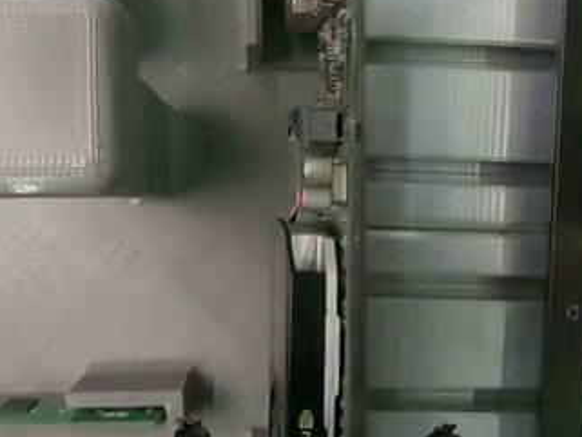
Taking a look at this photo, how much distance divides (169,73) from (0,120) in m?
0.143

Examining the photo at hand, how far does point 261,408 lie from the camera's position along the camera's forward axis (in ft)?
0.791

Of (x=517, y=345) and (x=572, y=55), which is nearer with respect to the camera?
(x=572, y=55)

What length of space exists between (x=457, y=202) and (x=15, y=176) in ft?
0.585

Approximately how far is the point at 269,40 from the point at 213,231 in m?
0.064

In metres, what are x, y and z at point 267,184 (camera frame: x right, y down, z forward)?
(-0.008, -0.011, 0.238)

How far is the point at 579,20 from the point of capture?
229 millimetres

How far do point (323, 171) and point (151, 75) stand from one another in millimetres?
91

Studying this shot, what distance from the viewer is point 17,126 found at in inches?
3.78

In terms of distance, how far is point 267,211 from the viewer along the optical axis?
23.9cm

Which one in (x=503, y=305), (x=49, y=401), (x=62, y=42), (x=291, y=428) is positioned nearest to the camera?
(x=62, y=42)

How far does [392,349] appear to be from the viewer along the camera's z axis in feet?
0.816

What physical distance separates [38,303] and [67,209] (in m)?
0.033

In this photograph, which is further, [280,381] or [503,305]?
[503,305]

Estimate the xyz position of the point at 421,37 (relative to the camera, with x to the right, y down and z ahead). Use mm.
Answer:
(45, -62, 245)

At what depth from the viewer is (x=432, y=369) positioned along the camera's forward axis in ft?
0.818

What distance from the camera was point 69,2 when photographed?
96 millimetres

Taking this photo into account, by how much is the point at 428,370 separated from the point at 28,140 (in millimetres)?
186

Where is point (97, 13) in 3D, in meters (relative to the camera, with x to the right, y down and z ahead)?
(-0.026, -0.028, 0.096)

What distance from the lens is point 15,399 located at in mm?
228

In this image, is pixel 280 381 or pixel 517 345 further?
pixel 517 345

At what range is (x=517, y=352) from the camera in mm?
250

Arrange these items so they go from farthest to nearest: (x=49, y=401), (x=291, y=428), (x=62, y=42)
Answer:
(x=49, y=401), (x=291, y=428), (x=62, y=42)
